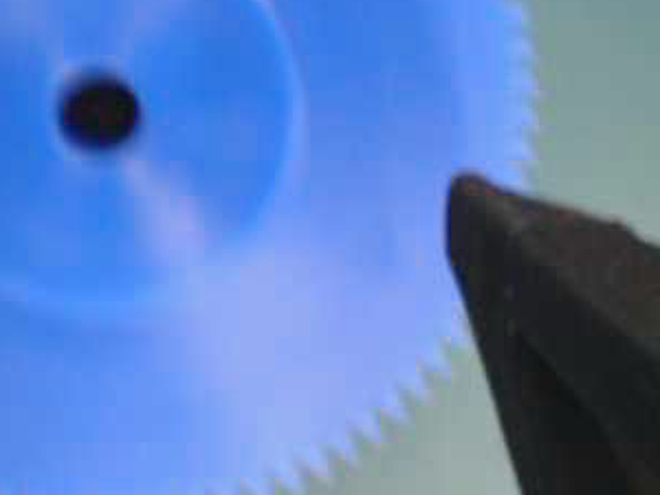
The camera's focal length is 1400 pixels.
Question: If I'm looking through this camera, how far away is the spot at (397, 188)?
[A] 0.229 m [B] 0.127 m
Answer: A

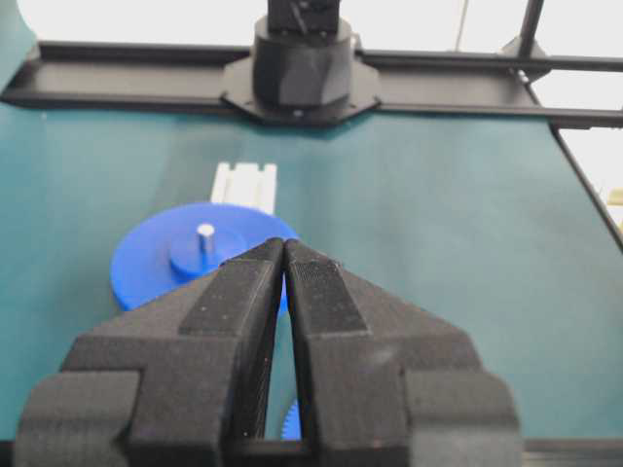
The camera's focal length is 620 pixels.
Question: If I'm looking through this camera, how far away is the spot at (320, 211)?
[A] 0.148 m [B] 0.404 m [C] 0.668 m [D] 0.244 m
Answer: C

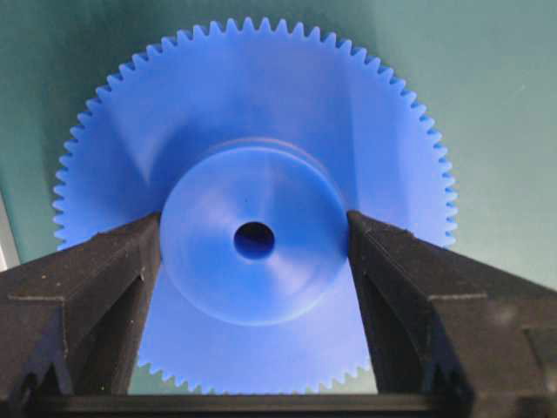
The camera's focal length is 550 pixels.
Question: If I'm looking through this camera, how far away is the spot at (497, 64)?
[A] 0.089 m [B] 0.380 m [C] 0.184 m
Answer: C

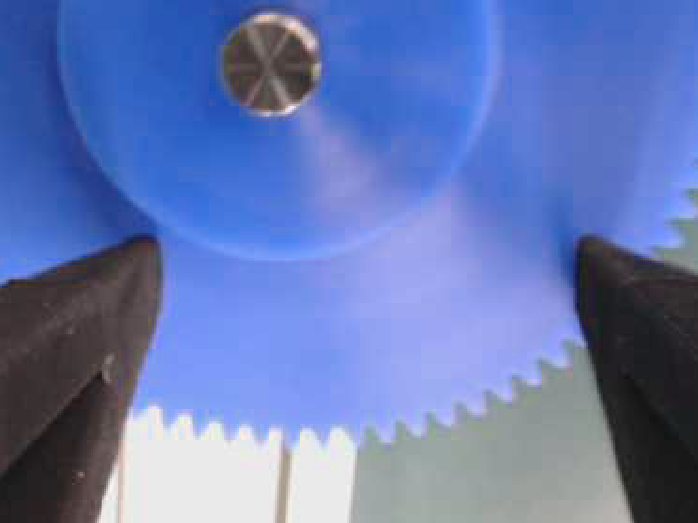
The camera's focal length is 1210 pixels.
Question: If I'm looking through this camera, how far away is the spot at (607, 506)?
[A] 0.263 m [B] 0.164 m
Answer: A

